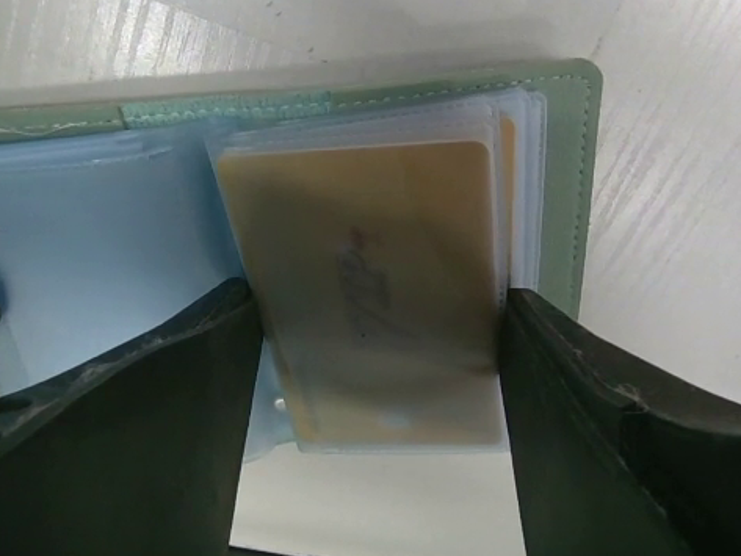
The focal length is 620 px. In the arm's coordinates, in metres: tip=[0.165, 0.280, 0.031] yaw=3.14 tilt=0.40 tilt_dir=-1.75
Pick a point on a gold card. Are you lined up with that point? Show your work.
Gold card: at (367, 241)
Where the gripper would land: (379, 297)
Gap right in the image ≈ -0.003 m
Gap up in the image ≈ 0.025 m
Image right, in the arm's axes = (cos(yaw), sin(yaw)) = (cos(3.14), sin(3.14)) = (-1.000, 0.002)
Image up, in the arm's axes = (-sin(yaw), cos(yaw)) = (-0.002, -1.000)
Move = gap right × image right + gap up × image up = -0.003 × (-1.000, 0.002) + 0.025 × (-0.002, -1.000) = (0.003, -0.025) m
New position = tip + move = (0.165, 0.280) + (0.003, -0.025) = (0.168, 0.255) m
Length of the move = √(0.003² + (-0.025)²) = 0.025 m
Lined up (within 0.02 m)? 0.025 ≥ 0.02, so no
